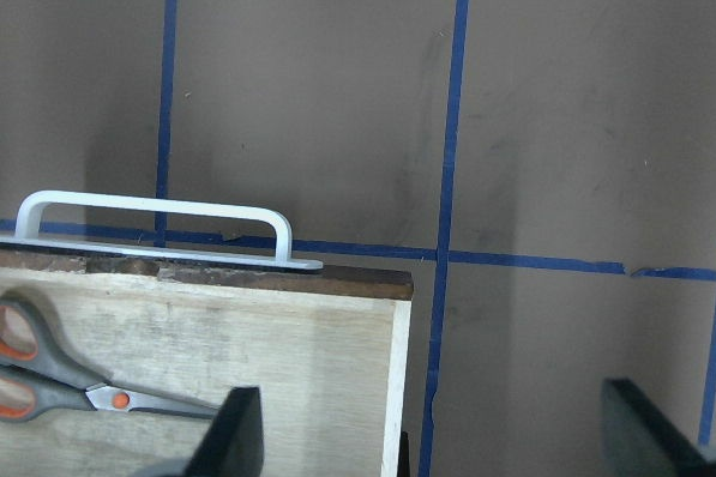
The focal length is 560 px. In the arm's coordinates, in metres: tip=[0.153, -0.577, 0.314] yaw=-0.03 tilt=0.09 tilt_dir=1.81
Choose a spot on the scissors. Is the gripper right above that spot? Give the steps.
Scissors: at (41, 379)
Going straight down, the gripper lands at: (413, 254)
Offset right in the image ≈ -0.244 m
Offset up in the image ≈ -0.060 m
Image right, in the arm's axes = (cos(yaw), sin(yaw)) = (cos(-0.03), sin(-0.03)) = (1.000, -0.030)
Image up, in the arm's axes = (-sin(yaw), cos(yaw)) = (0.030, 1.000)
Move = offset right × image right + offset up × image up = -0.244 × (1.000, -0.030) + (-0.060) × (0.030, 1.000) = (-0.246, -0.053) m
Target = tip + move = (0.153, -0.577) + (-0.246, -0.053) = (-0.093, -0.630) m
Length of the move = √((-0.246)² + (-0.053)²) = 0.252 m
Lined up (within 0.02 m)? 0.252 ≥ 0.02, so no
